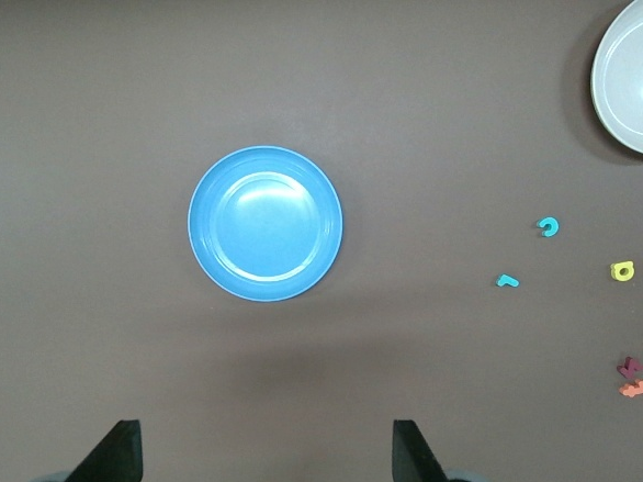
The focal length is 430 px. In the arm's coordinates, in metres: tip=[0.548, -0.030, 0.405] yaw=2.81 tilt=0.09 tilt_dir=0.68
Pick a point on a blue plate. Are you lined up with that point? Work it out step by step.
Blue plate: pixel (266, 223)
Where the gripper would land: (302, 265)
Error right in the image ≈ -0.047 m
Error up in the image ≈ 0.056 m
Image right, in the arm's axes = (cos(yaw), sin(yaw)) = (cos(2.81), sin(2.81)) = (-0.946, 0.326)
Image up, in the arm's axes = (-sin(yaw), cos(yaw)) = (-0.326, -0.946)
Move = error right × image right + error up × image up = -0.047 × (-0.946, 0.326) + 0.056 × (-0.326, -0.946) = (0.026, -0.068) m
Goal = tip + move = (0.548, -0.030) + (0.026, -0.068) = (0.574, -0.098) m
Length of the move = √(0.026² + (-0.068)²) = 0.073 m
Lined up (within 0.02 m)? 0.073 ≥ 0.02, so no
